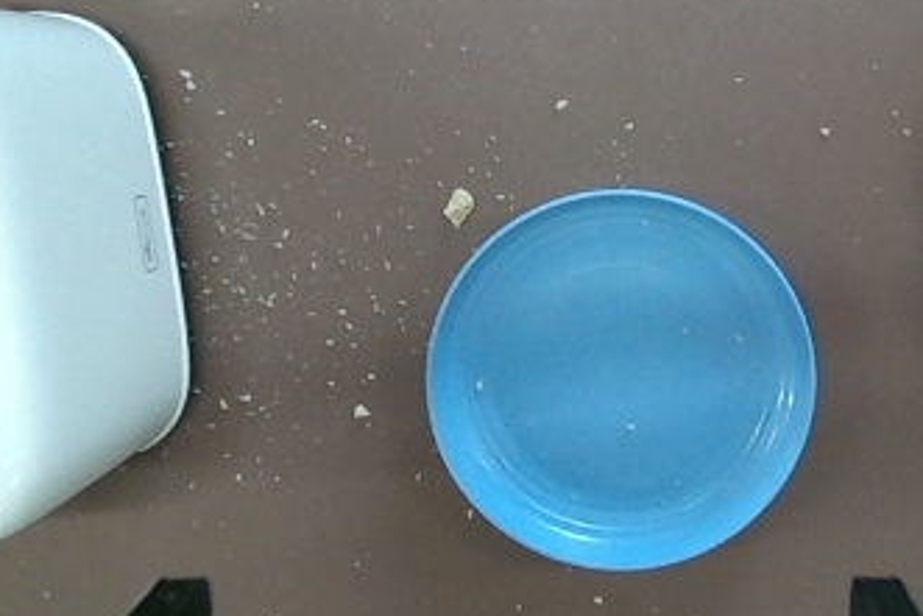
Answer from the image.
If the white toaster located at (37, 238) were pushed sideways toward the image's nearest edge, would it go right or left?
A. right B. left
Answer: B.
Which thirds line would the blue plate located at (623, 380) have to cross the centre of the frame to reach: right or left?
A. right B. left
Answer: B.
